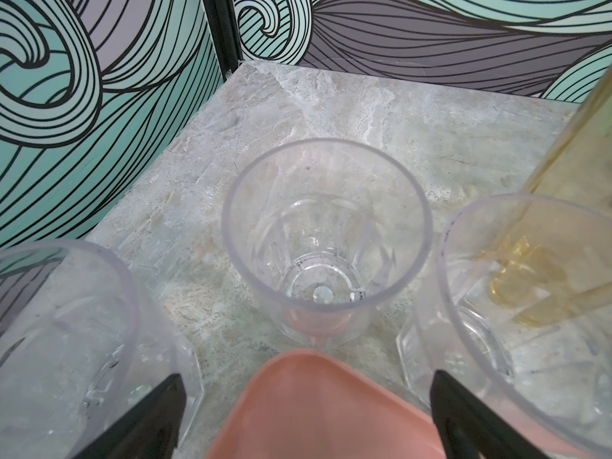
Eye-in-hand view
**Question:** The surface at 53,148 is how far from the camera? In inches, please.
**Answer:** 9.0in

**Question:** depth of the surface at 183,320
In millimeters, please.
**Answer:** 170mm

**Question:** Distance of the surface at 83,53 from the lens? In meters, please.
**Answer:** 0.237m

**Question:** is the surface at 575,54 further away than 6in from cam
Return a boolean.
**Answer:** True

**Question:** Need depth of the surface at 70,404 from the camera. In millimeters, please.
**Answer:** 145mm

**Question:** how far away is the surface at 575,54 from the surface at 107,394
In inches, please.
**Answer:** 21.3in

